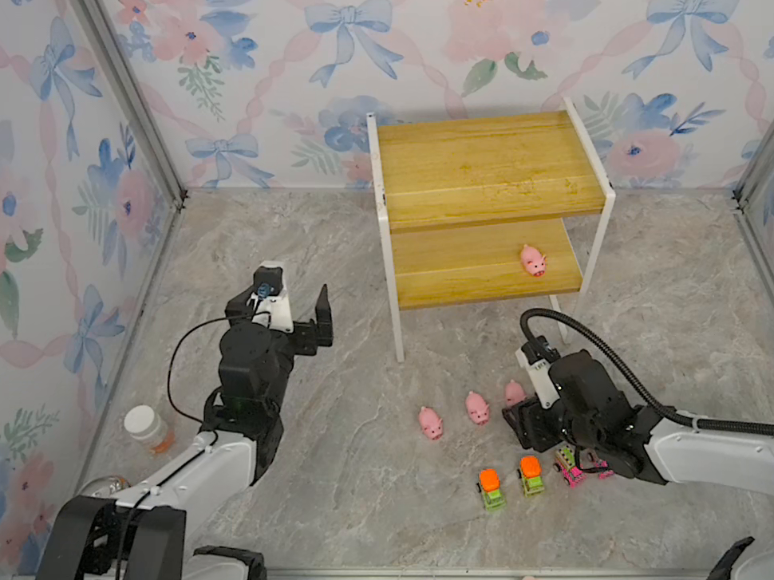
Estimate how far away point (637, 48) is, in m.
1.013
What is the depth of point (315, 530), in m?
0.824
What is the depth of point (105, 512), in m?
0.465
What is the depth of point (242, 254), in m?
1.128
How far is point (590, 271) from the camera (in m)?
0.843
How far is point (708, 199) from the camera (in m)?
1.216
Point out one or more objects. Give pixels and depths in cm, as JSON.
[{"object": "white cap orange bottle", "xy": [143, 424], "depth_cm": 83.5}, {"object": "white wooden two-tier shelf", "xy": [492, 210], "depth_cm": 74.9}]
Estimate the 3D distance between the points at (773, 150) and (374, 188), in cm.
83.8
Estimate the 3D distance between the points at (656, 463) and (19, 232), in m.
0.836
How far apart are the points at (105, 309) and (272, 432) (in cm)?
51.8
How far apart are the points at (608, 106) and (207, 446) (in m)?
0.888
